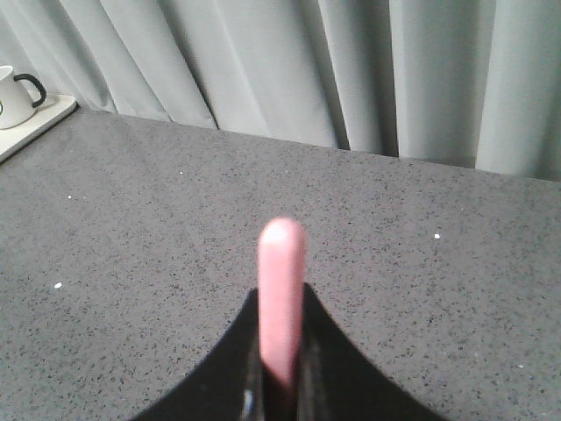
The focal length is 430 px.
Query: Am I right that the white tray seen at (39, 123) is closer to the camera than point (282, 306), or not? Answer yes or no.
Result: no
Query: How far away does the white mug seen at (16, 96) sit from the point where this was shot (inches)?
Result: Measured from the camera, the white mug seen at (16, 96) is 31.3 inches away.
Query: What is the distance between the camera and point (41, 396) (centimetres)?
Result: Measured from the camera, point (41, 396) is 37.5 centimetres away.
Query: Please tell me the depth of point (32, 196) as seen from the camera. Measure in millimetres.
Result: Seen from the camera, point (32, 196) lies at a depth of 627 millimetres.
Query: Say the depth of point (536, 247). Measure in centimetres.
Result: Measured from the camera, point (536, 247) is 36.9 centimetres away.
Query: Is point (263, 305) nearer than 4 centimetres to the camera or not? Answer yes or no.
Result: no
